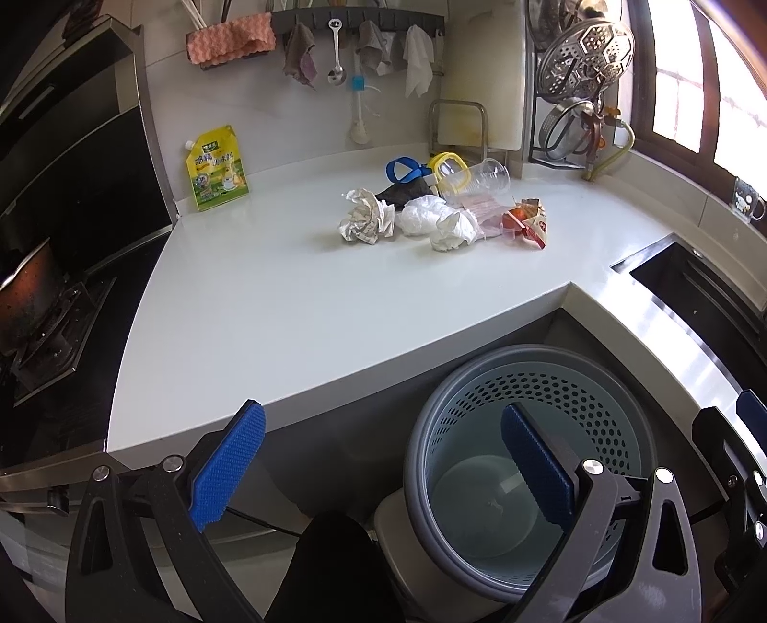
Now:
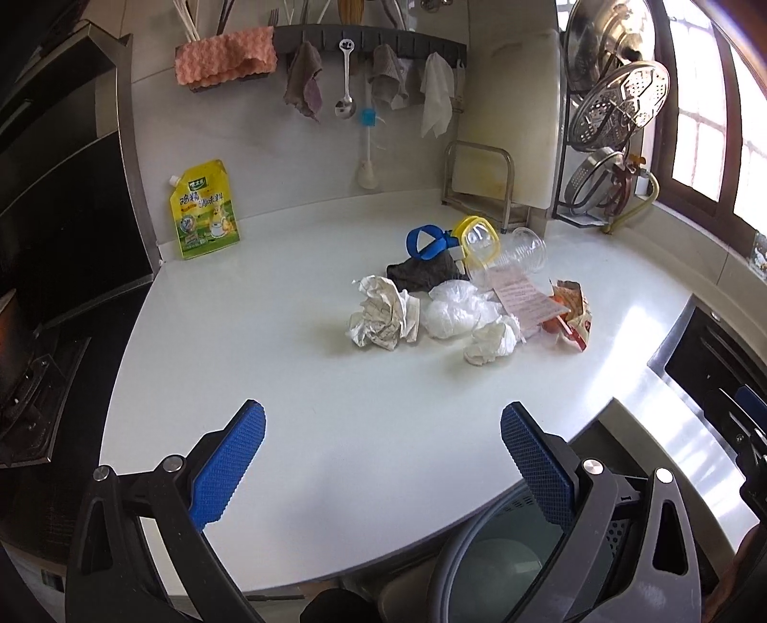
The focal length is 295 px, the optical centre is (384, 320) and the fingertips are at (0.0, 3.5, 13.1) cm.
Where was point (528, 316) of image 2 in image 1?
[492, 222]
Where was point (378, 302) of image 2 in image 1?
[361, 207]
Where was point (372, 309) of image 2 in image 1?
[357, 214]
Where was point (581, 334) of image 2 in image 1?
[537, 233]
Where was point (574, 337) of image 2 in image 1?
[531, 236]
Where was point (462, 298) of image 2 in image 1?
[430, 204]
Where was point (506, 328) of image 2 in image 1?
[462, 216]
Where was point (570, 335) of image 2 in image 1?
[528, 234]
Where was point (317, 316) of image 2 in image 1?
[314, 230]
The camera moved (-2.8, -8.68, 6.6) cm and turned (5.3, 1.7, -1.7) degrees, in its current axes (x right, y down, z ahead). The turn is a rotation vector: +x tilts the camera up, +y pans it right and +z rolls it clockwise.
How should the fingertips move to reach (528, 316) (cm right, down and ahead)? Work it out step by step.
In image 1: (492, 222)
Lens distortion: too large to triangulate
Depth ≈ 28.7 cm
Right of the camera ≈ 15.4 cm
Down from the camera ≈ -0.4 cm
Offset = (right, down, depth) - fingertips = (15.4, -0.4, 28.7) - (0.0, 3.5, 13.1) = (15.4, -3.9, 15.6) cm
Would closing now pinch that exact spot? no
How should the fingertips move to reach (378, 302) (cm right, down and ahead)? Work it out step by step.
In image 1: (361, 207)
Lens distortion: too large to triangulate
Depth ≈ 26.8 cm
Right of the camera = (x - centre x) * depth / focal length = (378 - 384) * 26.8 / 295 = -0.5 cm
Down from the camera = (y - centre y) * depth / focal length = (302 - 320) * 26.8 / 295 = -1.6 cm
Offset = (right, down, depth) - fingertips = (-0.5, -1.6, 26.8) - (0.0, 3.5, 13.1) = (-0.5, -5.1, 13.7) cm
Would closing now pinch that exact spot? no
